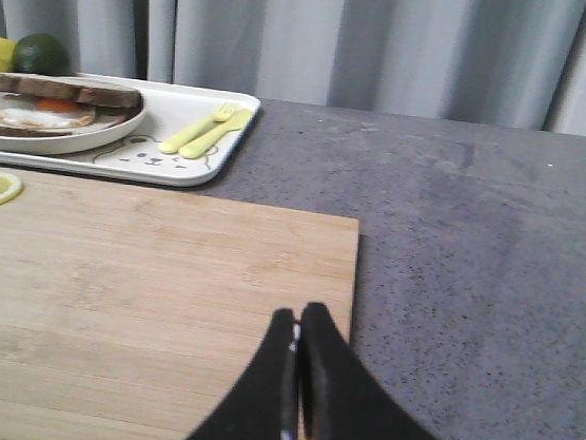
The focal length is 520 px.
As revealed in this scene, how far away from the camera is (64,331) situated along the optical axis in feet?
0.96

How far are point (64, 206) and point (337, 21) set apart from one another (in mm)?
441

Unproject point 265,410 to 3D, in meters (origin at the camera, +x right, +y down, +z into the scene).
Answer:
(-0.004, 0.027, 0.075)

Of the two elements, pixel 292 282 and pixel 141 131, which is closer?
pixel 292 282

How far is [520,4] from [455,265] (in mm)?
429

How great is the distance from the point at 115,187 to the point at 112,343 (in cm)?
18.4

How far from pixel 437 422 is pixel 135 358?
6.44 inches

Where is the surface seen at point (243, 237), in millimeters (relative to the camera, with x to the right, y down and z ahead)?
(-37, 13, 387)

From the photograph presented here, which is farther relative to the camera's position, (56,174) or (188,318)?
(56,174)

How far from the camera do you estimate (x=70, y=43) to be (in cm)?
77.1

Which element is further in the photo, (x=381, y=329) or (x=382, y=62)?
(x=382, y=62)

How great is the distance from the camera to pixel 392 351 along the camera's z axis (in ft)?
1.05

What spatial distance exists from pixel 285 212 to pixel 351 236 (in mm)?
60

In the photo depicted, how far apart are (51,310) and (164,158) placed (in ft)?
0.81

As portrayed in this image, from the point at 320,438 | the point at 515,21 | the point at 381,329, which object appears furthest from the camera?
the point at 515,21

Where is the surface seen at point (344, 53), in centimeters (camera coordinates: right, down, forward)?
(7.0, -22.9, 70.9)

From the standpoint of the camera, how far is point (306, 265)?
36.4 cm

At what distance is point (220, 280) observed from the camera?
0.34m

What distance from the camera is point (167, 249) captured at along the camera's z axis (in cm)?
36.6

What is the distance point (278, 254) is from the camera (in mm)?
372

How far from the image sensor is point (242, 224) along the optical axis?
40.3 centimetres

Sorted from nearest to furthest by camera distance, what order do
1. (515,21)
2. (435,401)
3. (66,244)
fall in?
(435,401) → (66,244) → (515,21)

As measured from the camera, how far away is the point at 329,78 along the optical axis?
0.72 m
